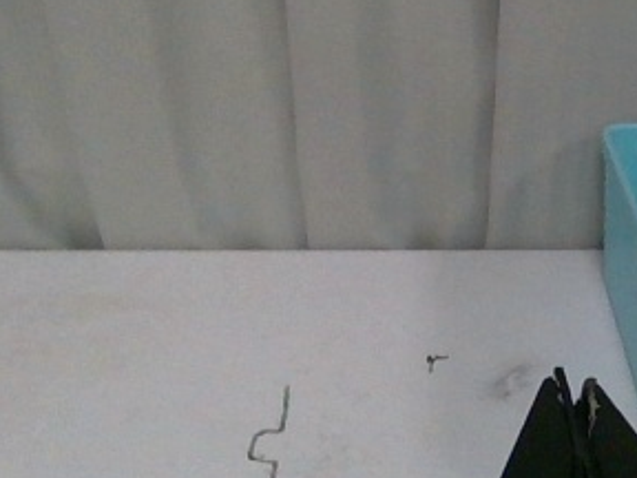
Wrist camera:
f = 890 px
distance to the surface at (x=293, y=308) minus distance to the surface at (x=467, y=432): 10.0 centimetres
camera depth of the surface at (x=551, y=206): 55.0 centimetres
Euclidean distance the surface at (x=315, y=89) to the surface at (x=268, y=315): 13.8 centimetres
depth order the surface at (x=189, y=257) vs the surface at (x=439, y=352) - farther: The surface at (x=189, y=257)
depth to the surface at (x=315, y=89): 51.0 centimetres
